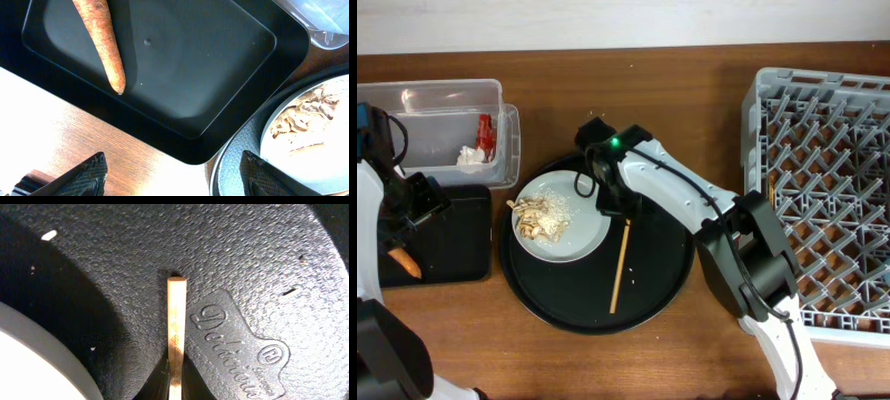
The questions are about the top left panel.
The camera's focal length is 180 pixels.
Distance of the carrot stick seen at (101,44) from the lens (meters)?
0.176 meters.
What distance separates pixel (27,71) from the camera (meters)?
0.182 meters.
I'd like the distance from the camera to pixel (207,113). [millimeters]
233 millimeters.
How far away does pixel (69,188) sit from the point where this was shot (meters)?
0.063 meters.
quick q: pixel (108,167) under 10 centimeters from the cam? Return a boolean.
False
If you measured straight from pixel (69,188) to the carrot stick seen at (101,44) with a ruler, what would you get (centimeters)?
14.7 centimeters.
